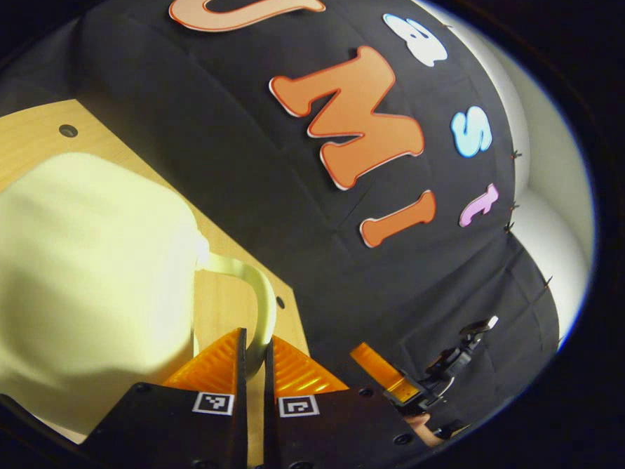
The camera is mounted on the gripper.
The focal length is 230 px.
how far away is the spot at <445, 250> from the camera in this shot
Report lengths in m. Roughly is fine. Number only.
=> 0.74
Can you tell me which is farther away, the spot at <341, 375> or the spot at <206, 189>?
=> spot at <341, 375>
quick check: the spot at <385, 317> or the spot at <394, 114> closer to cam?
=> spot at <394, 114>
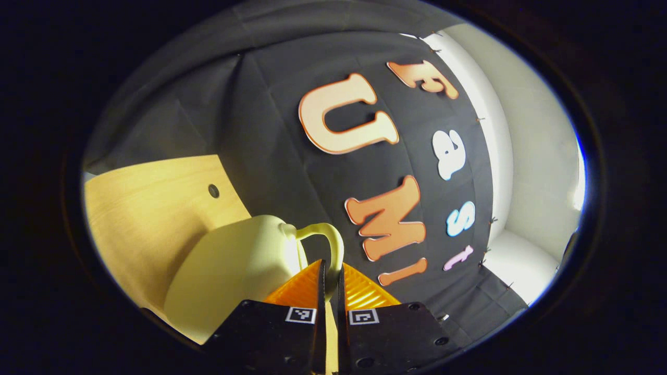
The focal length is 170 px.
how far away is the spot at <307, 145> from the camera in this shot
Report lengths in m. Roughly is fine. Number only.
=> 0.56
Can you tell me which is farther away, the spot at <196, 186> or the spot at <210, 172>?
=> spot at <210, 172>
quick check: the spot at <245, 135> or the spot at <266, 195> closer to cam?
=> spot at <245, 135>
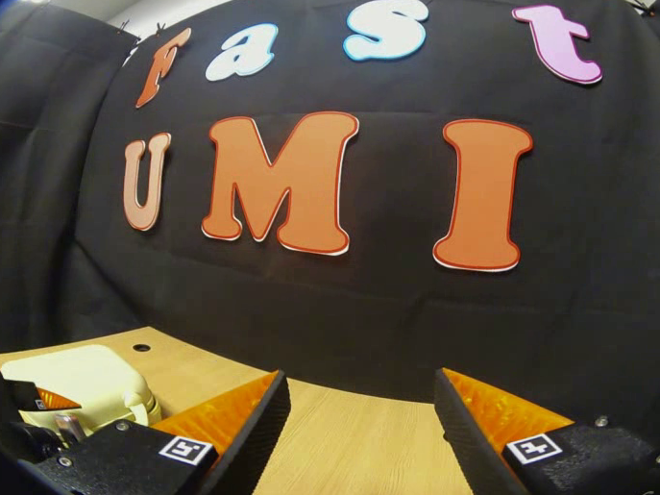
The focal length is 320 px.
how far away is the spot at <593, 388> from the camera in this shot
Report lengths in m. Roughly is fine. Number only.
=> 0.40
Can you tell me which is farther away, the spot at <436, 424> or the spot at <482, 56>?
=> spot at <436, 424>
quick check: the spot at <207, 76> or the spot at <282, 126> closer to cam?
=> spot at <282, 126>
